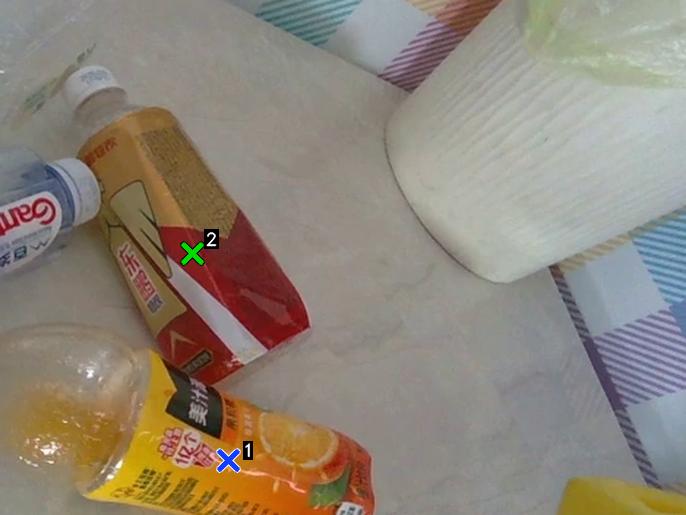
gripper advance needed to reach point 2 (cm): 18
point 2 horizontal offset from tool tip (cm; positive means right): -3
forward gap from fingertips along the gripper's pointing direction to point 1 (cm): 11
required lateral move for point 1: left
